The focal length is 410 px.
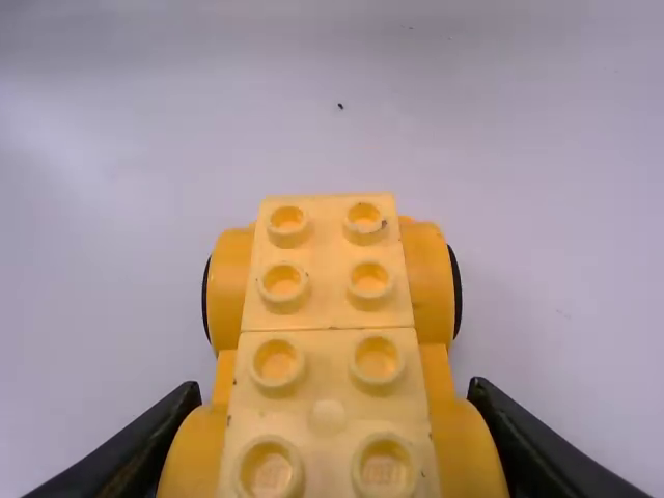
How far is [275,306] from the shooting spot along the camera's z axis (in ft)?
0.246

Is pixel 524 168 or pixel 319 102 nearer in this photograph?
pixel 524 168

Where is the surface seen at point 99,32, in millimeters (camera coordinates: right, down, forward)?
(-154, -145, 264)

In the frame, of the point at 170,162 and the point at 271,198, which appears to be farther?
the point at 170,162

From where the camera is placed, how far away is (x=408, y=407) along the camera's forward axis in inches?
2.50

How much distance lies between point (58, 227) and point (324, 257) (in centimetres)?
12.1

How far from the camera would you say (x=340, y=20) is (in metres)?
0.256

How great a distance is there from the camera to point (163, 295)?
5.04 inches

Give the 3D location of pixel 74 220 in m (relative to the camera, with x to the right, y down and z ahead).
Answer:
(-0.098, -0.013, 0.152)

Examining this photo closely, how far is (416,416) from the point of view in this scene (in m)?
0.063

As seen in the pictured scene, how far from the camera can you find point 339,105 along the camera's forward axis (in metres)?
0.193

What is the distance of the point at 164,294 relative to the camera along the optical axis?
0.128 metres

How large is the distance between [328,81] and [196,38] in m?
0.103

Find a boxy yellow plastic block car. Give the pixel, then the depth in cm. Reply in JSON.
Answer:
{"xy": [328, 358], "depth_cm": 6.8}

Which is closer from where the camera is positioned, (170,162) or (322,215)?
(322,215)

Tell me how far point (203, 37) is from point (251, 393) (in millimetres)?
251

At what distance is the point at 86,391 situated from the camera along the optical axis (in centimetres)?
10.9

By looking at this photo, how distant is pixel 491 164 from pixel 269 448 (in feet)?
0.456
